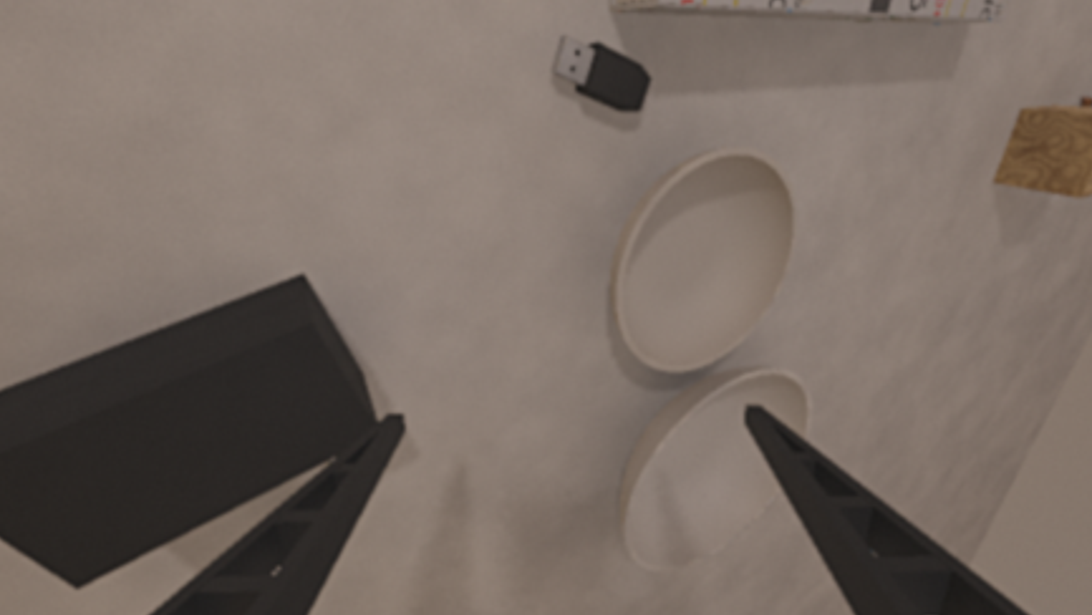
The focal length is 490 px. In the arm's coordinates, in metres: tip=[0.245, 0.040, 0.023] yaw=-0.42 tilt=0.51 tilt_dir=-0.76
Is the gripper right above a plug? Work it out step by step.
Plug: at (601, 74)
Spot straight below the gripper: (466, 287)
Gap right in the image ≈ 0.054 m
Gap up in the image ≈ 0.072 m
Image right, in the arm's axes = (cos(yaw), sin(yaw)) = (cos(-0.42), sin(-0.42)) = (0.913, -0.408)
Image up, in the arm's axes = (-sin(yaw), cos(yaw)) = (0.408, 0.913)
Move = gap right × image right + gap up × image up = 0.054 × (0.913, -0.408) + 0.072 × (0.408, 0.913) = (0.079, 0.044) m
New position = tip + move = (0.245, 0.040) + (0.079, 0.044) = (0.324, 0.084) m
Distance to move = √(0.079² + 0.044²) = 0.090 m
Lined up (within 0.02 m)? 0.090 ≥ 0.02, so no
